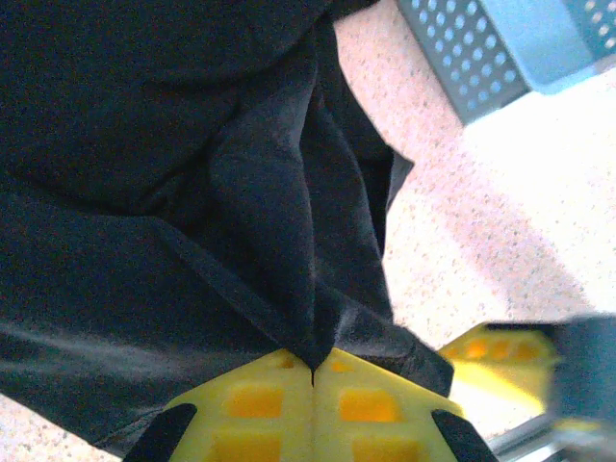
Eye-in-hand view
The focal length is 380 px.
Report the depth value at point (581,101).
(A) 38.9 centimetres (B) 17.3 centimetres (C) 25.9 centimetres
A
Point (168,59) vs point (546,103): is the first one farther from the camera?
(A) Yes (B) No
B
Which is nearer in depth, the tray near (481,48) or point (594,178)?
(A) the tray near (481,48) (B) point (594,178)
A
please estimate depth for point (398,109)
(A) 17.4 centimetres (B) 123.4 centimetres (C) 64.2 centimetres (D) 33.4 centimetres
D
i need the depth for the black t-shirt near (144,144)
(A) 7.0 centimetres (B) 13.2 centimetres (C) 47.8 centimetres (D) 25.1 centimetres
D
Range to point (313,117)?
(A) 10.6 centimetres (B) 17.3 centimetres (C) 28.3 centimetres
C
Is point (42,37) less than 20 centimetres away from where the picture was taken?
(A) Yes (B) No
B
